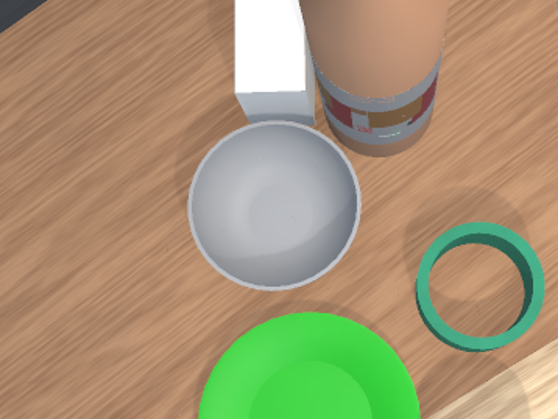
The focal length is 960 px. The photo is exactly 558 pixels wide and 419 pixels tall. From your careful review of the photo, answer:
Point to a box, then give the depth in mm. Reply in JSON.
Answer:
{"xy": [271, 33], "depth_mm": 695}

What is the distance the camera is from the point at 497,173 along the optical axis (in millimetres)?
749

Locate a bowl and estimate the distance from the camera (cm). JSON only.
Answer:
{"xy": [275, 206], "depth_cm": 76.0}

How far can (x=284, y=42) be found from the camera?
27.26 inches

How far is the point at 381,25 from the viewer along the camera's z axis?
51.8 cm

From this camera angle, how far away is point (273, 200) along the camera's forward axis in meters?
0.761

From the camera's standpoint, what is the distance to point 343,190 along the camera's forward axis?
739 mm
